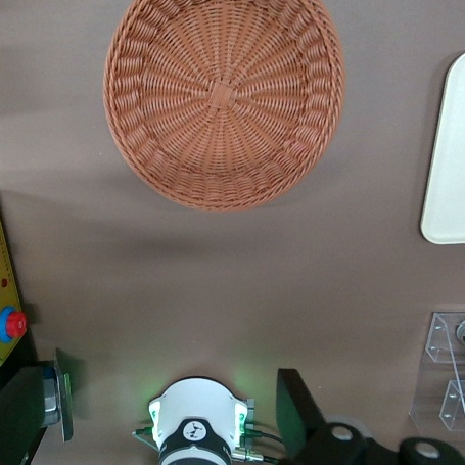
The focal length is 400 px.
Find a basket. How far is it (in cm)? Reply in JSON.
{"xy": [225, 86], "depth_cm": 52.1}
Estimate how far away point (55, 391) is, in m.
0.69
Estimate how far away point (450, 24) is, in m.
0.48
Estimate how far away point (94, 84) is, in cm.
54.2
